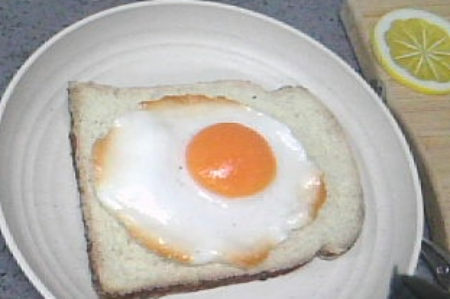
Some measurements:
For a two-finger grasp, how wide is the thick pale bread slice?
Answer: About 134 millimeters.
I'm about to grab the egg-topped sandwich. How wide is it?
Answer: About 134 millimeters across.
